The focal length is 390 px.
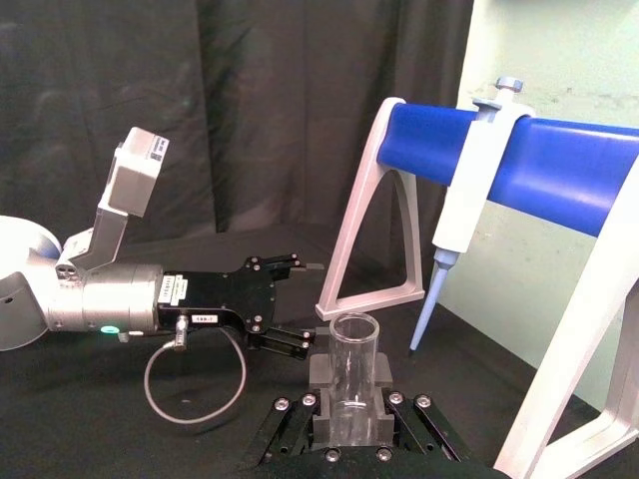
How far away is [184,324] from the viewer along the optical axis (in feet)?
1.039

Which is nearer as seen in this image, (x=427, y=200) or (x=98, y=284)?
(x=98, y=284)

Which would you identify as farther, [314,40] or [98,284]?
[314,40]

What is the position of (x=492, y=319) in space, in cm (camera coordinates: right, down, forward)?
(37.7, 17.3, 84.9)

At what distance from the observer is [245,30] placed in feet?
2.143

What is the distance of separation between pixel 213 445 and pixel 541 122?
368mm

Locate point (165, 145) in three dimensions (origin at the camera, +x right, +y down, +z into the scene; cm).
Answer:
(-9.7, -6.0, 24.8)

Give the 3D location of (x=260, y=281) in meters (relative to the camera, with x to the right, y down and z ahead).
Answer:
(-0.053, 0.038, 0.357)

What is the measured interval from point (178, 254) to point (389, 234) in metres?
0.467

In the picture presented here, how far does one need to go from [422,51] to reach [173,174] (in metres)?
0.512

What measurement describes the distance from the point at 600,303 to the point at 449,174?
0.546 ft

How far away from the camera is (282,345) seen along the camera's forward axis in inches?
12.95

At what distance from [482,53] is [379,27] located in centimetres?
21.3

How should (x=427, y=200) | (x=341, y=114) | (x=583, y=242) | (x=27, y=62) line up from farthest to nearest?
(x=427, y=200)
(x=341, y=114)
(x=583, y=242)
(x=27, y=62)

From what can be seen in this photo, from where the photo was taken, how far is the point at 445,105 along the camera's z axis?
77.9 cm

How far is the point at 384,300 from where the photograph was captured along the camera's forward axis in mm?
548

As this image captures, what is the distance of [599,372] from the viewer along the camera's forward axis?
66.2 centimetres

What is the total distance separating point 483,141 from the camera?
0.293 meters

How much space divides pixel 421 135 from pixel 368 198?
4.03 inches

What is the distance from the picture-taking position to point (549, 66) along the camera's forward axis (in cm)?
65.5

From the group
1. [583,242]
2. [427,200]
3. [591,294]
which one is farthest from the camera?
[427,200]

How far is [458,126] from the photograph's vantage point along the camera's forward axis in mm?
353

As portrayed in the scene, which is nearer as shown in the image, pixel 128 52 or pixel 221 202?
pixel 128 52
